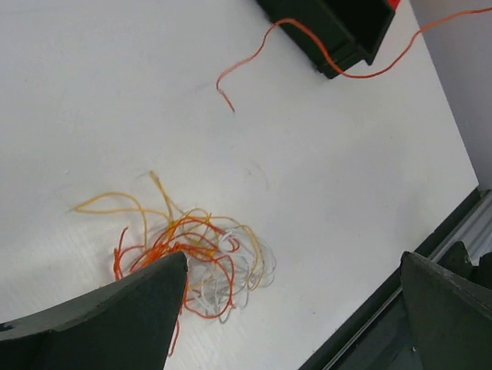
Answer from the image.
> Relative to the gripper, how far over to the left or right is the black bin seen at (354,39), in m? Reply in plain English.
0.074 metres to the right.
> Quick check: fingertips to the black bin, along the approach axis, how far, in m? Reply in plain English.
About 0.377 metres, forward only.
